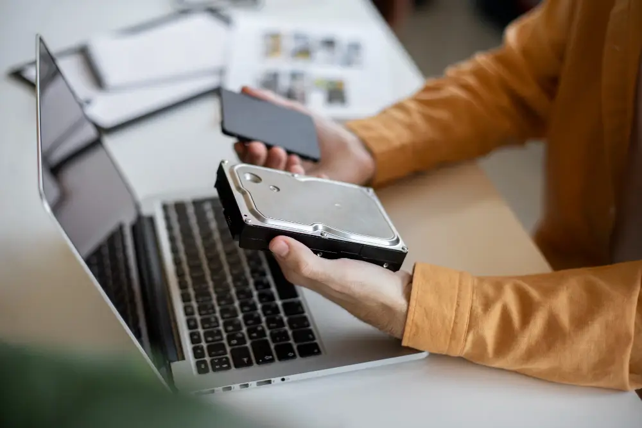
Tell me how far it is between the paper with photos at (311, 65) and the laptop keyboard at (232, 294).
It comes to 14.9 in.
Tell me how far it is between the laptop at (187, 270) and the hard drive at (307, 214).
It comes to 6.0 in.
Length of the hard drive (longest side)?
About 5.8 in.
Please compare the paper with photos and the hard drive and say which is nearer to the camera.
The nearer one is the hard drive.
